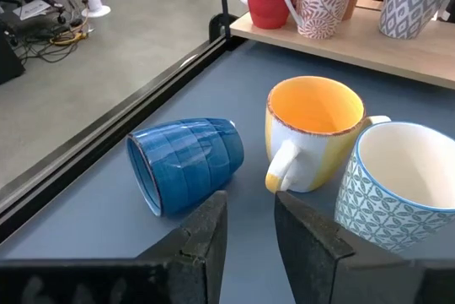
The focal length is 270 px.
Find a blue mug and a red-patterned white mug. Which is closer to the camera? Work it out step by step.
Blue mug: pixel (185, 152), depth ≈ 24.1 cm
Red-patterned white mug: pixel (318, 13), depth ≈ 41.6 cm
Compare the depths: 24.1 < 41.6
Closer: blue mug
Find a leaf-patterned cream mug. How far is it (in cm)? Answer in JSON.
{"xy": [414, 181], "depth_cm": 23.5}
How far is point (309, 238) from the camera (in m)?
0.071
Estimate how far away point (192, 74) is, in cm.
45.9
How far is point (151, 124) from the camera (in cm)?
38.7
